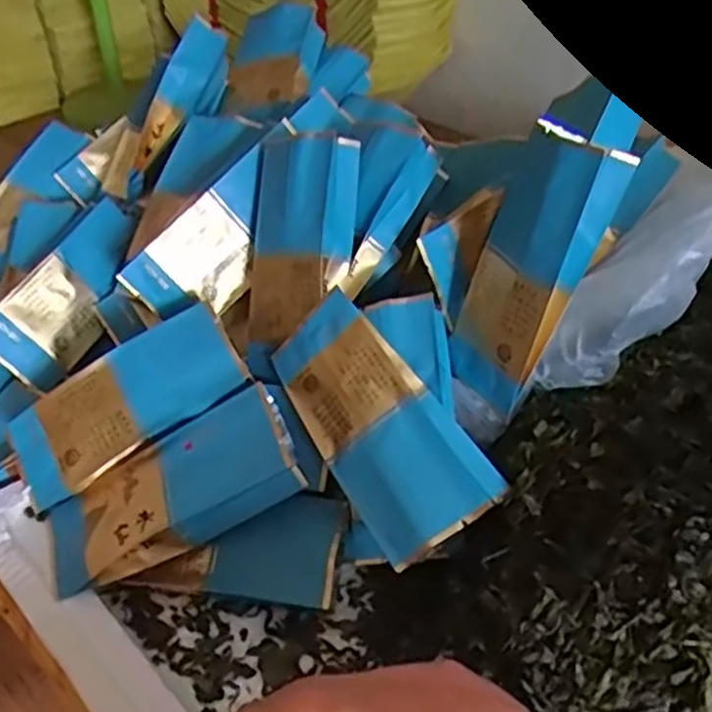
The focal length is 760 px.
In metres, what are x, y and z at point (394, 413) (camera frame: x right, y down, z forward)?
(0.018, 0.026, 0.346)

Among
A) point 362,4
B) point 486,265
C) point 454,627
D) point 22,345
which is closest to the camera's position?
point 454,627

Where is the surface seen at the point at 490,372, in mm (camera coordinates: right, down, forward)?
(65, 8, 370)

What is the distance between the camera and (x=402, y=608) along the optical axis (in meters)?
0.364

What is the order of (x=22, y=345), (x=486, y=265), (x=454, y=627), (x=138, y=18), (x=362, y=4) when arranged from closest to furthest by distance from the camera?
1. (x=454, y=627)
2. (x=486, y=265)
3. (x=22, y=345)
4. (x=362, y=4)
5. (x=138, y=18)

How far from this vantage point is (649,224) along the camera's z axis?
373 millimetres

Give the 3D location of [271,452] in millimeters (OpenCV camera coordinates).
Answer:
(-38, 44, 341)

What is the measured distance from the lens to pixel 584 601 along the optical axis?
0.934 feet

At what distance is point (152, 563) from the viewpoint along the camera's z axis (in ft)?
1.153

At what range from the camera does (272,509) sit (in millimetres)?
359

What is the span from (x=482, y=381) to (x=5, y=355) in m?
0.270

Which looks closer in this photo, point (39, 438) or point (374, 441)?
point (374, 441)

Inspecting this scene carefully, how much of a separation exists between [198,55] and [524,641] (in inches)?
15.71

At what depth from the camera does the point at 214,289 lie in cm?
42.1

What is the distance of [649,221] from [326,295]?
16.3 centimetres

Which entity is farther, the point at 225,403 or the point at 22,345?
the point at 22,345

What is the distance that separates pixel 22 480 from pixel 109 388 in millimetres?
66

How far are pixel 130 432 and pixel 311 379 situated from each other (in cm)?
9.5

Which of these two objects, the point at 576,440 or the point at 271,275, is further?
the point at 271,275

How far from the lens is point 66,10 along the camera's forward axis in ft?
2.800

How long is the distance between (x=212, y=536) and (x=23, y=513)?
0.336 ft

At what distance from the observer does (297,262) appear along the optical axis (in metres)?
0.384

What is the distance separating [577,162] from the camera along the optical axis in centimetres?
31.9
